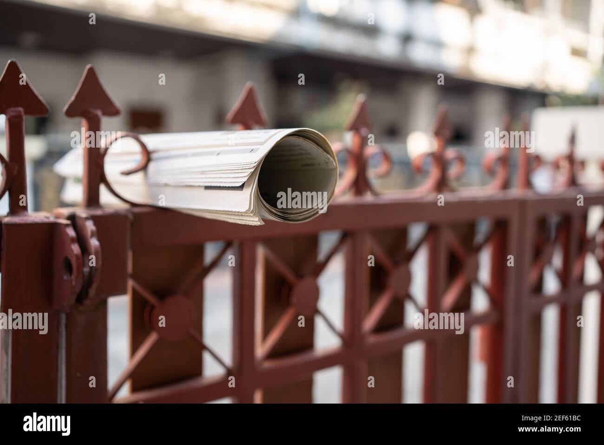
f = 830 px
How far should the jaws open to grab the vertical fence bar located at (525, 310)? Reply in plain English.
4.5 cm, roughly.
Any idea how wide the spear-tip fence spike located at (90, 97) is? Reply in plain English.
The spear-tip fence spike located at (90, 97): about 5.4 cm.
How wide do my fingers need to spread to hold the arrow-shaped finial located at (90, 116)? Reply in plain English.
I'd put it at 6.1 cm.
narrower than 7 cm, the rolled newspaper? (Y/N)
N
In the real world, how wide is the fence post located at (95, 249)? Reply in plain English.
5.1 cm, roughly.
